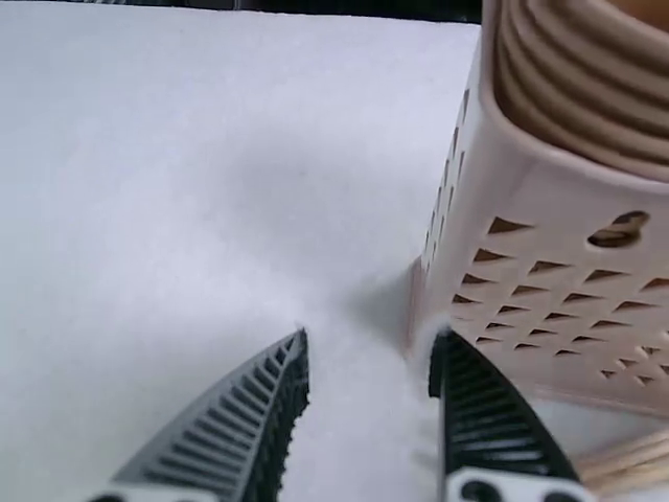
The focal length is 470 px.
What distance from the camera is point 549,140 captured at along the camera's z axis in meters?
0.10

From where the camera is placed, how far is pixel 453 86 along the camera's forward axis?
1.107 feet

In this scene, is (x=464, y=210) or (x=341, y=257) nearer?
(x=464, y=210)

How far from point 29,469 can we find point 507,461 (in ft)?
0.72

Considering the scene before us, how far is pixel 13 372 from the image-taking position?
0.769 feet

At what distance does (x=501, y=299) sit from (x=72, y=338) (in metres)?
0.21

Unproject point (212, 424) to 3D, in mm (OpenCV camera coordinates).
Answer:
(-24, 33, 92)

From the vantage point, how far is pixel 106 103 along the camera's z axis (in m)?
0.34

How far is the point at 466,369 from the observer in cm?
10.9

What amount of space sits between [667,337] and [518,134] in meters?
0.10

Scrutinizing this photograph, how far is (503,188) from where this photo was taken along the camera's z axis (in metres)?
0.11

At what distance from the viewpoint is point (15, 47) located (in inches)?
14.56

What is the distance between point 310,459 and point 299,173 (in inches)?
6.60

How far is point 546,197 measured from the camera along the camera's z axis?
0.350ft

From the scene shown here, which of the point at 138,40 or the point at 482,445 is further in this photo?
the point at 138,40

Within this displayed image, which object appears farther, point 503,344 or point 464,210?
point 503,344

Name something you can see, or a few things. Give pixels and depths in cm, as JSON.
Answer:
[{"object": "cups", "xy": [585, 73], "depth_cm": 9.2}]

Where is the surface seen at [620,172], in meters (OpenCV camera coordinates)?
(0.058, -0.016, 0.096)
